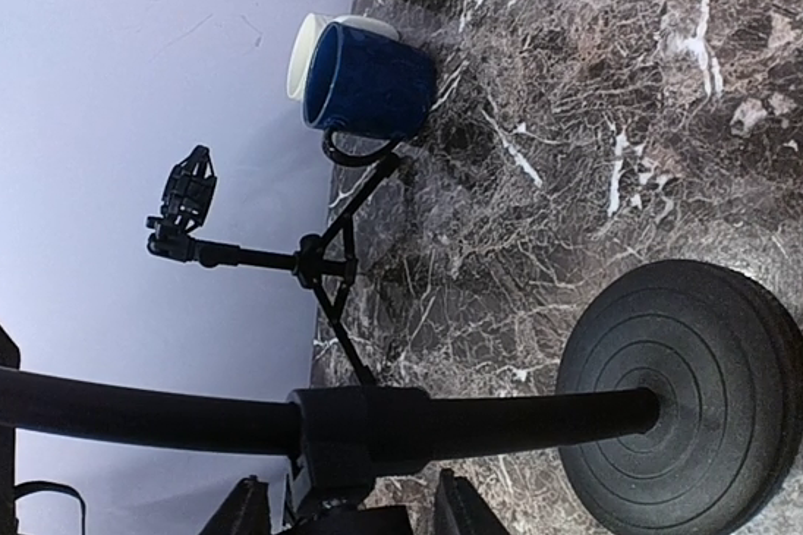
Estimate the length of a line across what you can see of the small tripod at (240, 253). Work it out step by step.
Actual span ≈ 18.7 cm
Endpoints: (148, 244), (357, 266)
Span in the image = √((357 − 148)² + (266 − 244)²) = 210 px
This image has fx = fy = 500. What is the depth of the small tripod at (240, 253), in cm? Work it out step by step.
Distance = focal length × actual span ÷ span in the image = 500 × 18.7 ÷ 210 = 44.5 cm
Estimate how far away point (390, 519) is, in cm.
8.8
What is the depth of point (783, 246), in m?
0.13
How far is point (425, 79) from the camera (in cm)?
37.6
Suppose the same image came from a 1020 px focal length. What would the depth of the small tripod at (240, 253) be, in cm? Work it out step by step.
Distance = focal length × actual span ÷ span in the image = 1020 × 18.7 ÷ 210 = 90.8 cm
